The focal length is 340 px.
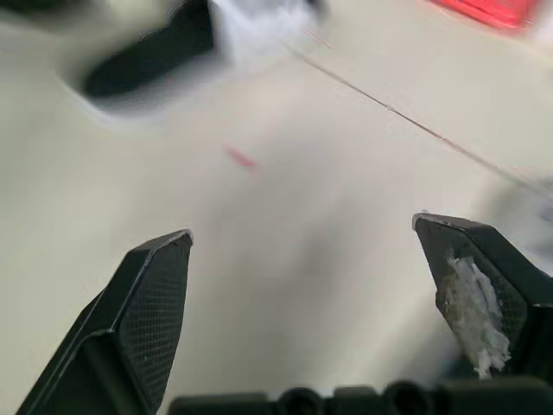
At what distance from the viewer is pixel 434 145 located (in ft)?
0.890

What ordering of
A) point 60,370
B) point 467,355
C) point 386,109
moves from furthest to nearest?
point 386,109, point 467,355, point 60,370

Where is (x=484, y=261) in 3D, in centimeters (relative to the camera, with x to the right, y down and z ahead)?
(4.2, 1.0, 6.8)

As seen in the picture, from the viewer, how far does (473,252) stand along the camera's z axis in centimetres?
7.1

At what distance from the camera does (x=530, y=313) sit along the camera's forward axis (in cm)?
5.7

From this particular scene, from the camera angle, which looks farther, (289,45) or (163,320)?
(289,45)

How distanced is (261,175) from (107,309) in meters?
0.188

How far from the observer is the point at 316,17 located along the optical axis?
33.2cm

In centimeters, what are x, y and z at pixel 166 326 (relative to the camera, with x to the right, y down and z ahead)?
(-2.7, 2.8, 8.0)

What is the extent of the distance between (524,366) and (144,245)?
3.21 inches

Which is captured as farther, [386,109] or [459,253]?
[386,109]

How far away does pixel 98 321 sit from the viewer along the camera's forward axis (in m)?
0.061

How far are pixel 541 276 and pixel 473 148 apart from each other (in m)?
0.242

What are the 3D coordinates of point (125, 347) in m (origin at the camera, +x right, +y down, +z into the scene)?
(-0.028, 0.025, 0.061)

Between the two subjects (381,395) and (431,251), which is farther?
(431,251)

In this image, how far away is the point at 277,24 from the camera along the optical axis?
30.3 centimetres

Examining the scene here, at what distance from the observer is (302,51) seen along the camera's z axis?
0.319 meters

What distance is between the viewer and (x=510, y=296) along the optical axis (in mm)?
62

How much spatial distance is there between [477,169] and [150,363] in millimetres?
269

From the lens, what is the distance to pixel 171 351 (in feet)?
0.274

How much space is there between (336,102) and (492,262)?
0.249 metres

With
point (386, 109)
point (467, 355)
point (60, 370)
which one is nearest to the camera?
point (60, 370)
